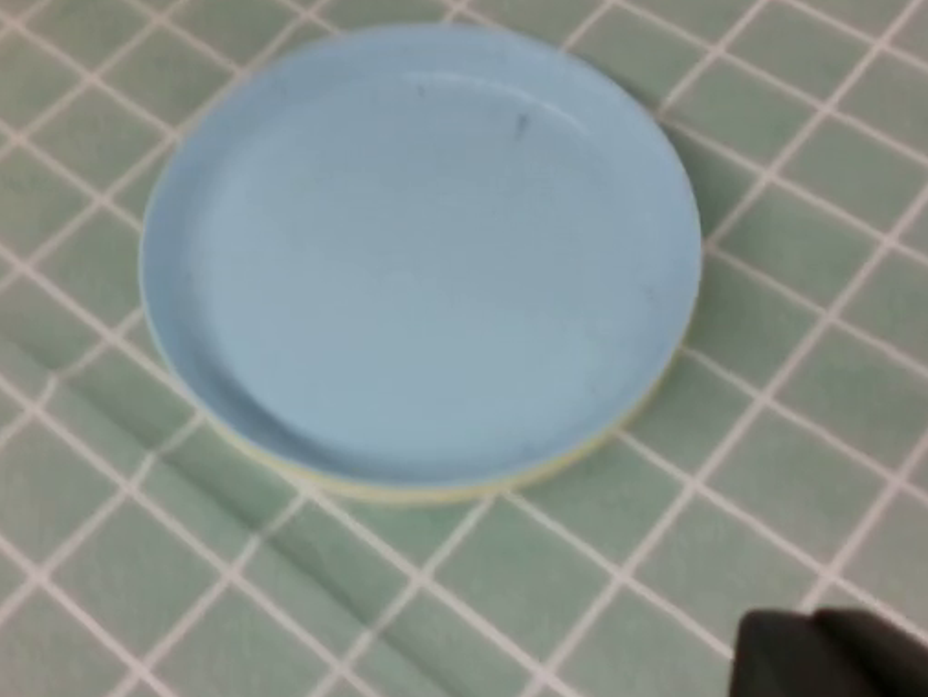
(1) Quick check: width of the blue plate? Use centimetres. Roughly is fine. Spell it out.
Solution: nineteen centimetres
